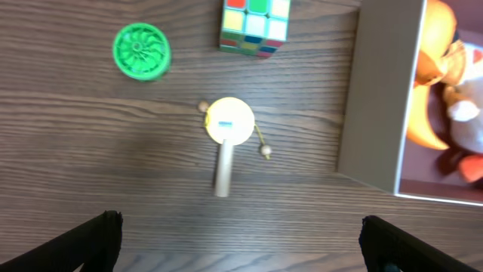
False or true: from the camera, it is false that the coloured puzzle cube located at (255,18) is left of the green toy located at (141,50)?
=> true
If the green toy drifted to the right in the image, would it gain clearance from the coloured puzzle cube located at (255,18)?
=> no
